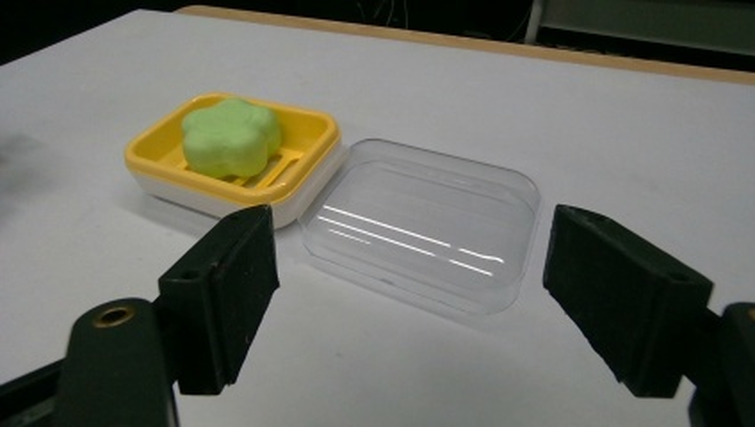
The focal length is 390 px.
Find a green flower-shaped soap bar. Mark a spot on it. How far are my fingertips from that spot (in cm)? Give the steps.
Where the fingertips would meet: at (407, 235), depth ≈ 11.2 cm
Green flower-shaped soap bar: at (232, 128), depth ≈ 24.6 cm
Ahead = object depth − fingertip depth = 24.6 − 11.2 = 13.4 cm
Right of the fingertips ≈ -10.1 cm
Down from the fingertips ≈ -6.0 cm
Distance = √(ahead² + right² + down²) = √(13.4² + (-10.1)² + (-6.0)²) = 17.8 cm
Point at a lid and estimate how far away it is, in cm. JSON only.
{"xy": [417, 219], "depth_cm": 24.3}
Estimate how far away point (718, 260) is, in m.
0.211
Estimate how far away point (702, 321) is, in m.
0.065
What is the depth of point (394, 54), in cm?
41.3
